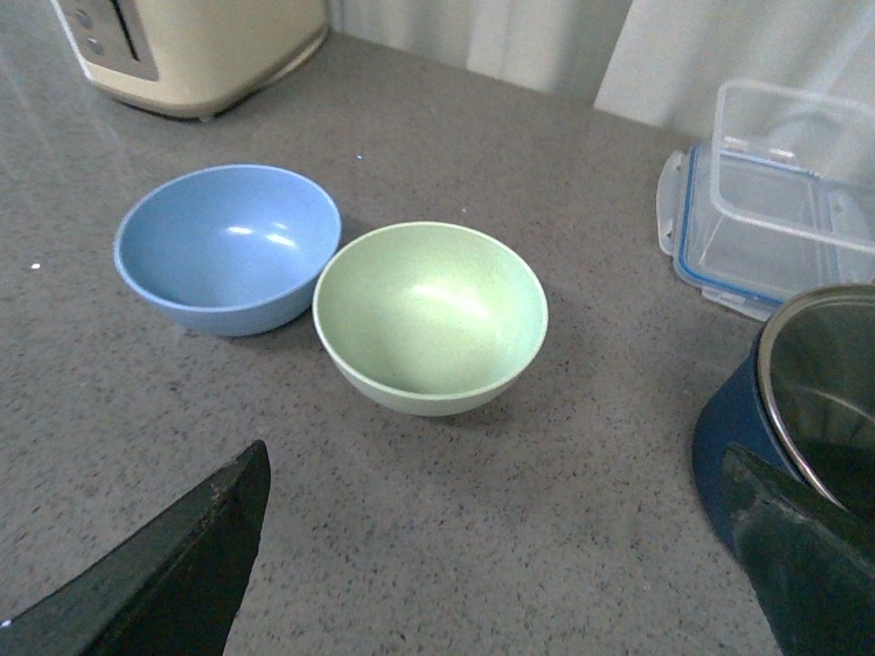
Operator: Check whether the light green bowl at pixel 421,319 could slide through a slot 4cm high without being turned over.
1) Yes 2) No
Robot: 2
